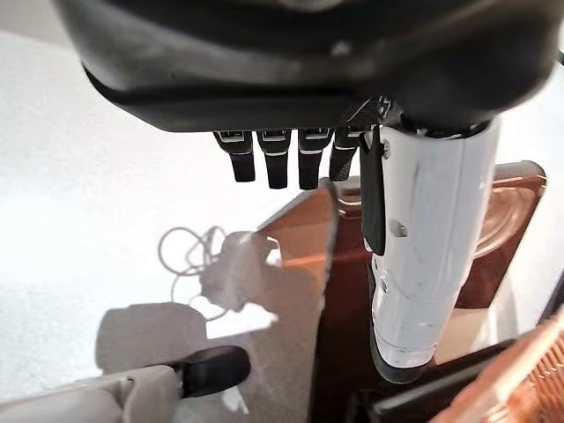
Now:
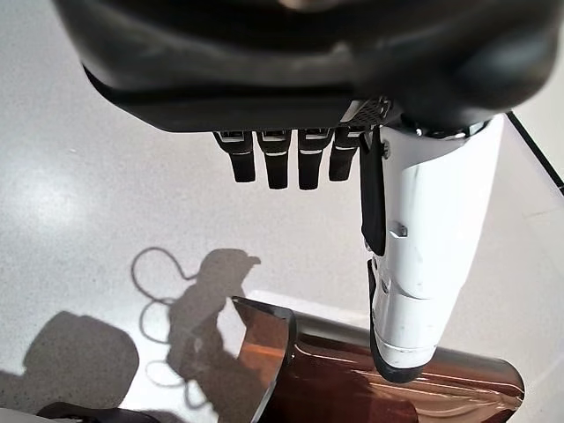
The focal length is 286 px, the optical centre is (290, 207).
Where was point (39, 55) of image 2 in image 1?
out of view
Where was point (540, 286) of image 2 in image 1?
[522, 121]
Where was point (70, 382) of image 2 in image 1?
[148, 348]
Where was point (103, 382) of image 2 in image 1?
[176, 336]
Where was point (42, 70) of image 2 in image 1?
out of view
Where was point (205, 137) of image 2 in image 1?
hidden
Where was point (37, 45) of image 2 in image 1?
out of view
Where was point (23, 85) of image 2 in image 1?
out of view
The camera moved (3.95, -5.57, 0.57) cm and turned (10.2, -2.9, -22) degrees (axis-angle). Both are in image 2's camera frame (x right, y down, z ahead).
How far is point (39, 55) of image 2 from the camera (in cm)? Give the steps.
Match in image 1: out of view, so can't triangulate
Estimated depth ≈ 61.8 cm
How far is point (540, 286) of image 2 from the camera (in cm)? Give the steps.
Match in image 1: (522, 121)
Lens distortion: small
Without the rotation = (522, 121) rotated by (-10.2, 2.9, 22) degrees = (551, 268)
Shift in y = 268 - 286 = -18 px
Pixels from centre = 268 - 207 = 61 px
Depth = (focal length × move down - pixels from centre × move ahead) / shift = (286 × (-5.57) - 61 × 0.57) / (-18) = (-1593.02 - 34.77) / (-18) = -1627.79 / (-18) = 90.4 cm
